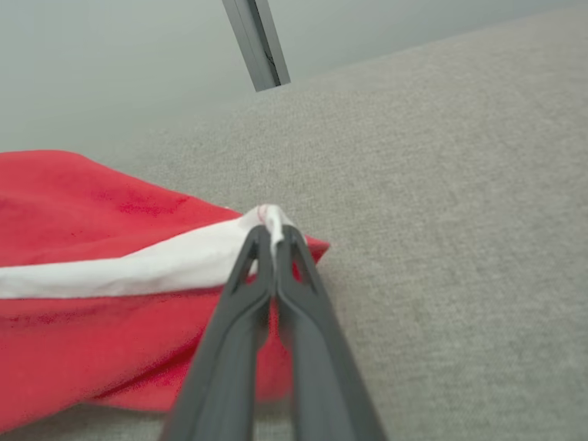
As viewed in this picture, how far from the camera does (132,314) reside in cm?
13.6

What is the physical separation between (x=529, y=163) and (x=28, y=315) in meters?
0.225

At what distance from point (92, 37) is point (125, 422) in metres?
0.639

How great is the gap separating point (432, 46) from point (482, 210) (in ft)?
0.686

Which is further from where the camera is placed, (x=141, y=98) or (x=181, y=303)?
(x=141, y=98)

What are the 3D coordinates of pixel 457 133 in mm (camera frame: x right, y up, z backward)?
(88, 47, -206)

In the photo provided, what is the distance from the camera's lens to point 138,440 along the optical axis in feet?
0.428

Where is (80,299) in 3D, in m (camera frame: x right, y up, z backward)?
(-0.084, -0.031, -0.145)

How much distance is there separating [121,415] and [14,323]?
5.8cm

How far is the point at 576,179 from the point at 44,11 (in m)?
0.716

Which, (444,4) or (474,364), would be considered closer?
(474,364)

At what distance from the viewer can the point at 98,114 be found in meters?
0.673

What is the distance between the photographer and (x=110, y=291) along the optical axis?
0.142 meters

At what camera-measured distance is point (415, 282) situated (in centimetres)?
14.7

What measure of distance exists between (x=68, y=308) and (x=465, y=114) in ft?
0.725

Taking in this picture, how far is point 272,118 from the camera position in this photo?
0.288 meters

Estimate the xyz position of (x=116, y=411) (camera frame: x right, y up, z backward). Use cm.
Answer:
(-6.7, -7.3, -14.0)

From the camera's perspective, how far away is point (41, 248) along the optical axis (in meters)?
0.169

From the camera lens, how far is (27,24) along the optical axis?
1.870 ft

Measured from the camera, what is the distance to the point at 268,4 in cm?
56.0

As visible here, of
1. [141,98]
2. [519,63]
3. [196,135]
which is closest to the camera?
[519,63]

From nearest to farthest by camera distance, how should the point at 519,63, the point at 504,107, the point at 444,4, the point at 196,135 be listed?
the point at 504,107
the point at 519,63
the point at 196,135
the point at 444,4
